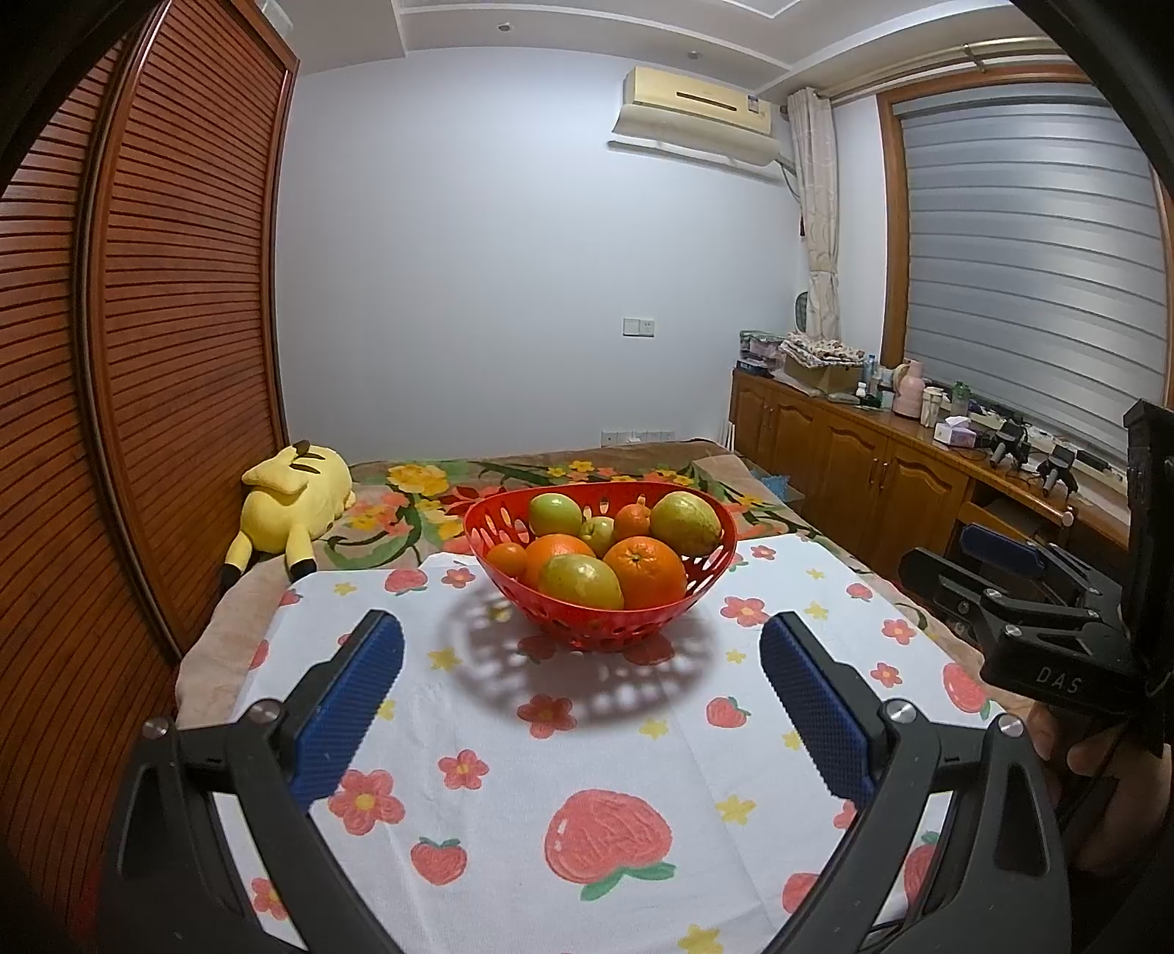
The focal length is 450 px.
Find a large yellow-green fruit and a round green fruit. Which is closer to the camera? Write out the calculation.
Large yellow-green fruit: pixel (685, 523), depth ≈ 39.2 cm
Round green fruit: pixel (555, 514), depth ≈ 45.5 cm
Depths: 39.2 < 45.5
Closer to the camera: large yellow-green fruit
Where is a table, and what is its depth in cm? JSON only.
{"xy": [660, 742], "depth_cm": 29.5}
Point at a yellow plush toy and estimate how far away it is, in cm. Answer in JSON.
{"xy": [293, 505], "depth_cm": 86.3}
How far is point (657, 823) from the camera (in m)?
0.23
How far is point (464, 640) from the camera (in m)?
0.39
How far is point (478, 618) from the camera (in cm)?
42.2
